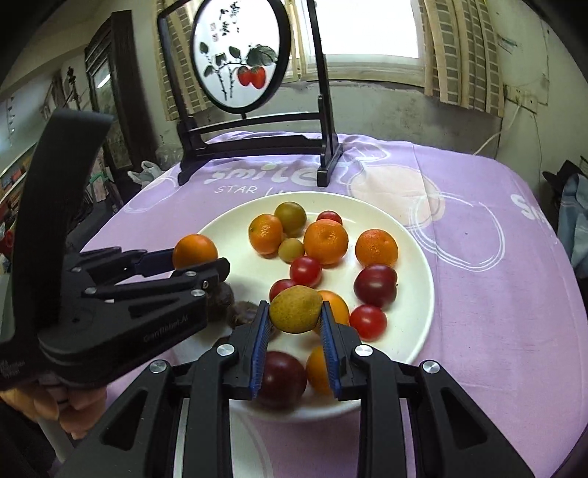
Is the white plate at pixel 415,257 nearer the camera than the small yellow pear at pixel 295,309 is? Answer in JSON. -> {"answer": false}
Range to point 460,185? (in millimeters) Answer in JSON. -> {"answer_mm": 294}
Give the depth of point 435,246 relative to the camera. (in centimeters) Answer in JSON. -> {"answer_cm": 22.5}
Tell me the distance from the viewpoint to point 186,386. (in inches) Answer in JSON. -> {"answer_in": 2.4}
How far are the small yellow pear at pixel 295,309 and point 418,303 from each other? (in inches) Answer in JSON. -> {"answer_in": 4.8}
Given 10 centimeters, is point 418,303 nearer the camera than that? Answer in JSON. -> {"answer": false}
